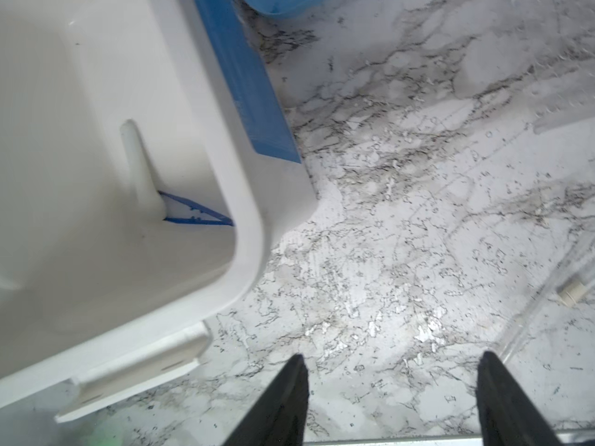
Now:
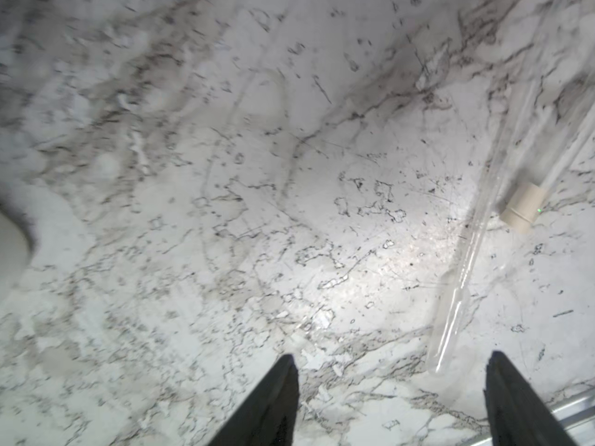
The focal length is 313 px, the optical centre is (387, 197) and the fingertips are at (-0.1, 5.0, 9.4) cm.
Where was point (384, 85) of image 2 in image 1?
[520, 205]
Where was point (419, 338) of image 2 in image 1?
[488, 347]
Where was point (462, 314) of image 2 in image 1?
[518, 343]
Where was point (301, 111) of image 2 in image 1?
[475, 201]
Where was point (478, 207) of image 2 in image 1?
[546, 284]
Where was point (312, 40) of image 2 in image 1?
[494, 173]
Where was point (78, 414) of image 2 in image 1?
[276, 309]
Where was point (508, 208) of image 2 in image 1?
[564, 291]
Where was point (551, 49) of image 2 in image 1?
out of view
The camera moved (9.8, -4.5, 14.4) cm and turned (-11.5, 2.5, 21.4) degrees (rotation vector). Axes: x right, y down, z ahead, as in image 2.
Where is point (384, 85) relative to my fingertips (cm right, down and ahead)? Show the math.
Match in image 1: (520, 205)
Lens distortion: small
Without the rotation = (520, 205) rotated by (11.5, -2.5, -21.4) degrees = (490, 96)
Parallax in x = 490 − 384 = 106 px
Pixels from centre = 490 − 387 = 103 px
Depth = (focal length × move right − pixels from centre × move ahead) ÷ parallax = (313 × 9.8 − 103 × 14.4) ÷ 106 = (3067.4 − 1483.2) ÷ 106 = 1584.2 ÷ 106 = 14.9 cm
Right of the camera ≈ -0.1 cm
Down from the camera ≈ -5.0 cm
From the fingertips = (right, down, depth) − fingertips = (-0.1, -5.0, 14.9) − (-0.1, 5.0, 9.4) = (0.0, -10.0, 5.5) cm
If I closed now, would that point be between the fingertips? no
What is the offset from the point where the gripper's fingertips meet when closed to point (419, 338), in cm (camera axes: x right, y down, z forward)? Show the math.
Match in image 1: (488, 347)
Lens distortion: small
Without the rotation = (488, 347) rotated by (11.5, -2.5, -21.4) degrees = (501, 235)
Parallax in y = 235 − 338 = -103 px
Pixels from centre = 235 − 197 = 38 px
Depth = (focal length × move down − pixels from centre × move ahead) ÷ parallax = (313 × (-4.5) − 38 × 14.4) ÷ (-103) = (-1408.5 − 547.2) ÷ (-103) = -1955.7 ÷ (-103) = 19.0 cm
Right of the camera ≈ 1.9 cm
Down from the camera ≈ 8.1 cm
From the fingertips = (right, down, depth) − fingertips = (1.9, 8.1, 19.0) − (-0.1, 5.0, 9.4) = (2.0, 3.1, 9.6) cm
If I closed now, would that point be between the fingertips? no
